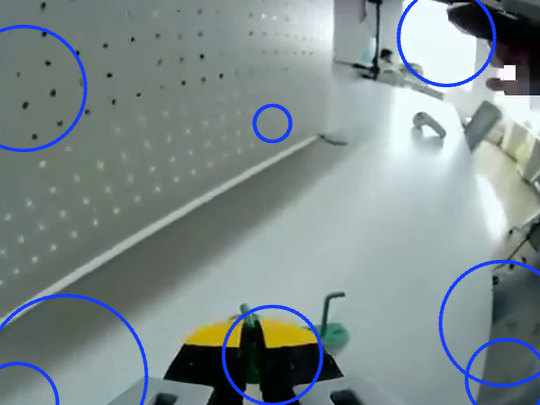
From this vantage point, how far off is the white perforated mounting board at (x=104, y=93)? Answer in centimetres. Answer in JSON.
{"estimate_cm": 15.8}
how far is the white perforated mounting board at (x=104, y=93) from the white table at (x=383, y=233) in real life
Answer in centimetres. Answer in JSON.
{"estimate_cm": 32.5}
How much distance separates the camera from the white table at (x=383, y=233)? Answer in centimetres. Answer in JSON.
{"estimate_cm": 27.5}
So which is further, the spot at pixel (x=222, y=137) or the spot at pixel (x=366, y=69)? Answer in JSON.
{"estimate": "spot at pixel (x=366, y=69)"}
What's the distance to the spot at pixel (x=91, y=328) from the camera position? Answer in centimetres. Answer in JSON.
{"estimate_cm": 15.4}
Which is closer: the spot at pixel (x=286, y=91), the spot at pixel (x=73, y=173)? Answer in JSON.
{"estimate": "spot at pixel (x=73, y=173)"}
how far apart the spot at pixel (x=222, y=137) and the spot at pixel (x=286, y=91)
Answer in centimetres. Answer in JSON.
{"estimate_cm": 14.3}
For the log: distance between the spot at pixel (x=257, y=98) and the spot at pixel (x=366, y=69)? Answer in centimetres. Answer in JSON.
{"estimate_cm": 191.4}
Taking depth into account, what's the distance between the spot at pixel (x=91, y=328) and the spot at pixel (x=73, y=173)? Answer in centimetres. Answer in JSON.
{"estimate_cm": 13.9}
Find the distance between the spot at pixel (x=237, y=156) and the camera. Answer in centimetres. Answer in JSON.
{"estimate_cm": 33.3}
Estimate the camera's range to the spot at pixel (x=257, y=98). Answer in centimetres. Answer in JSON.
{"estimate_cm": 31.4}
